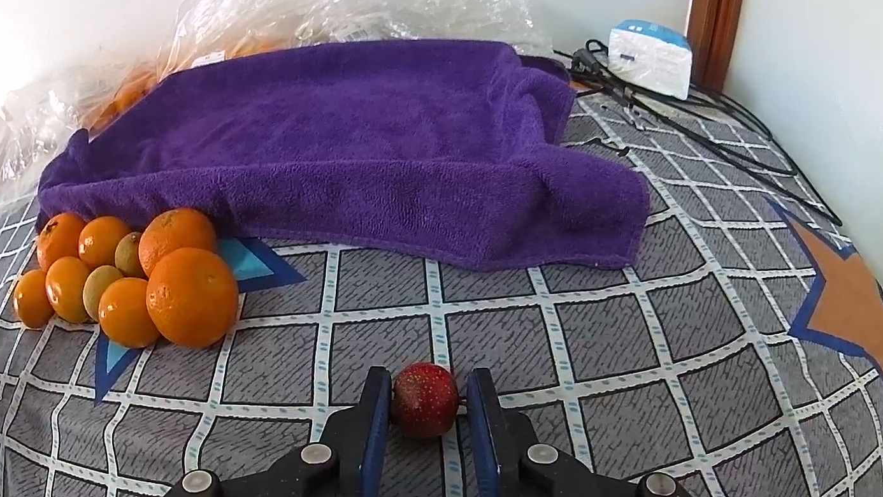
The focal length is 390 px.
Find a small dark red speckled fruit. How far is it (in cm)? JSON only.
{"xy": [424, 400], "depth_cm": 10.7}
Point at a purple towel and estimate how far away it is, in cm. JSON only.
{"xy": [357, 145], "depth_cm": 22.3}
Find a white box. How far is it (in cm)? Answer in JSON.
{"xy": [650, 56], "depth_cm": 29.5}
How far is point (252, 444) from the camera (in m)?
0.113
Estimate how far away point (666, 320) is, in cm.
13.7
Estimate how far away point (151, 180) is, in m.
0.160
